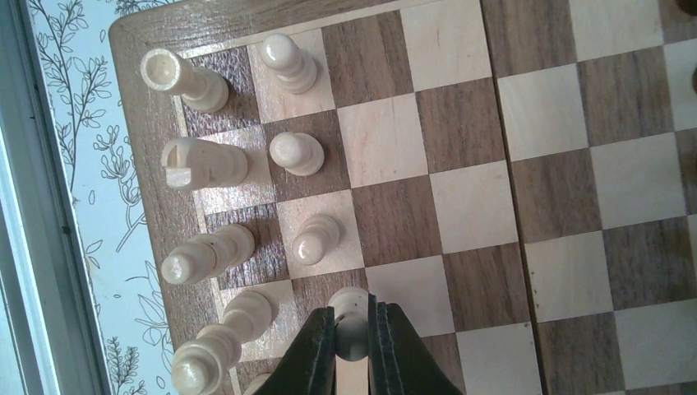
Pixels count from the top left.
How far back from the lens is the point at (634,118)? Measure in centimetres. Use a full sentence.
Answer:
The point at (634,118) is at a depth of 12.5 cm.
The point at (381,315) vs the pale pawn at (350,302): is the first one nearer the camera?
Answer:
yes
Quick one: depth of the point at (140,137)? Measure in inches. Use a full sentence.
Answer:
Measured from the camera, the point at (140,137) is 5.5 in away.
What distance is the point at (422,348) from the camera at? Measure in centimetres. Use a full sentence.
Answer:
The depth of the point at (422,348) is 6.8 cm.
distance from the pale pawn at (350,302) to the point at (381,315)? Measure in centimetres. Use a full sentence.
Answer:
Taking depth into account, the pale pawn at (350,302) and the point at (381,315) are 2.3 cm apart.
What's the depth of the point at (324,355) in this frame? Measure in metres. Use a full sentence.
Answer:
The camera sees the point at (324,355) at a depth of 0.068 m.
